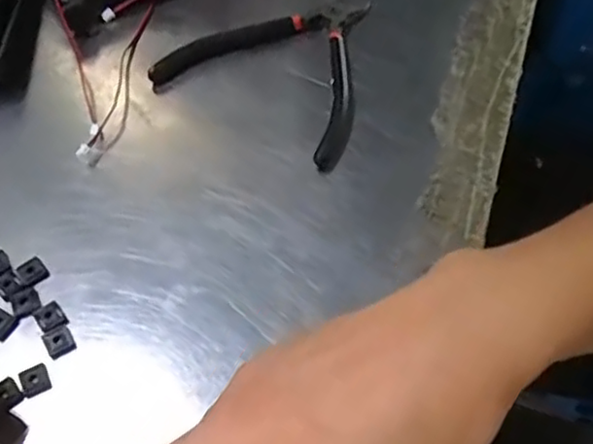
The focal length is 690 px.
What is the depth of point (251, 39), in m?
0.430
